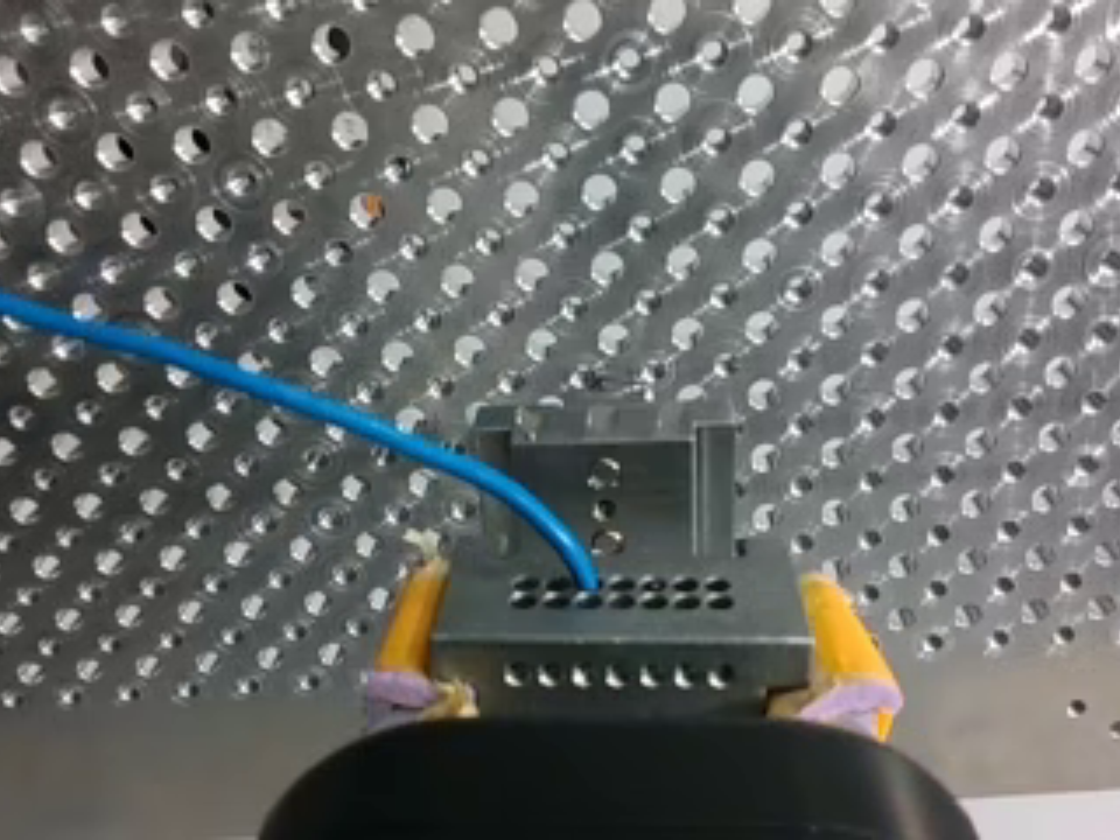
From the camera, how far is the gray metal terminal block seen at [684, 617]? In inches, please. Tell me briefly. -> The gray metal terminal block seen at [684, 617] sits about 4.6 inches away.
